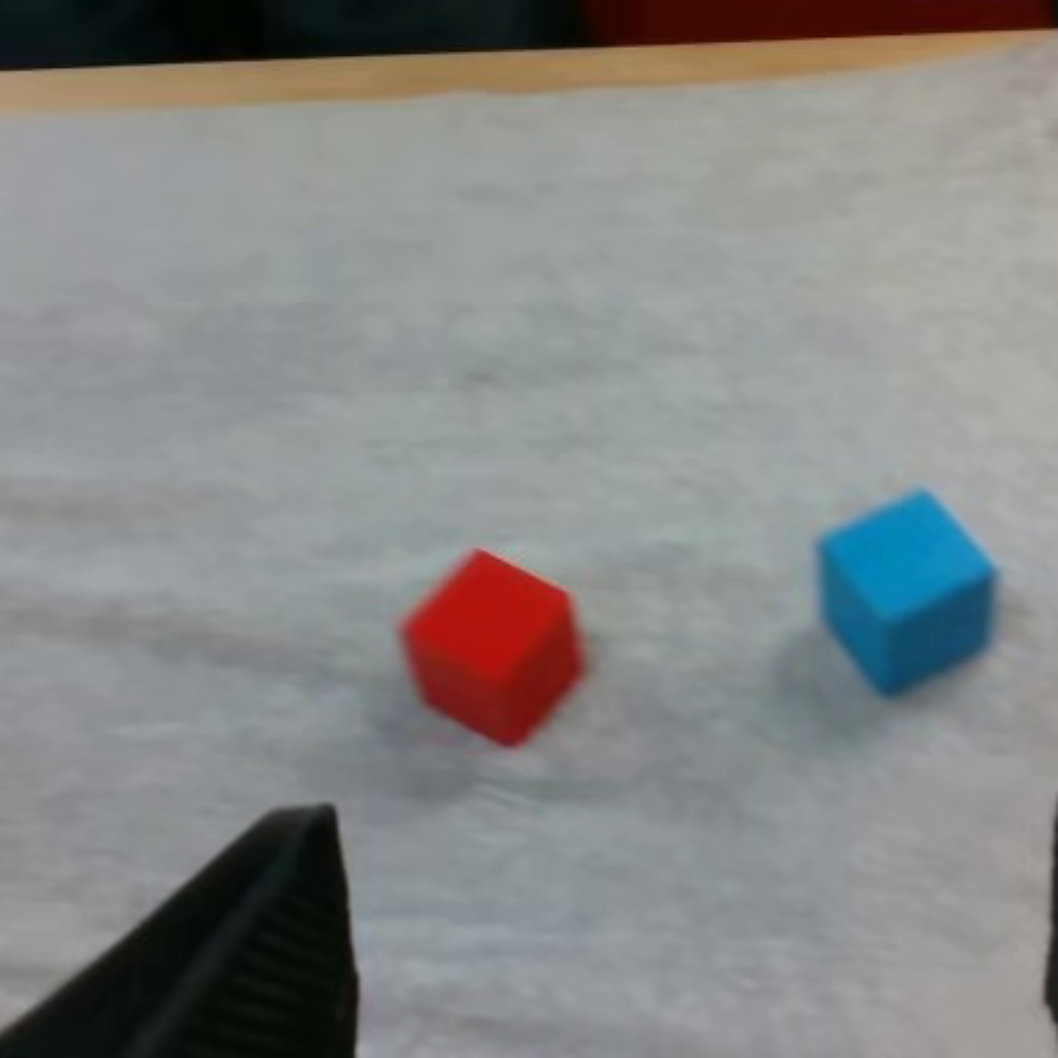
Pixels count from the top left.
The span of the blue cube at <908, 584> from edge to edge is 5.3cm.
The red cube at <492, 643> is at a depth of 42.6cm.
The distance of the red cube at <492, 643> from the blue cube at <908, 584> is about 12.4cm.
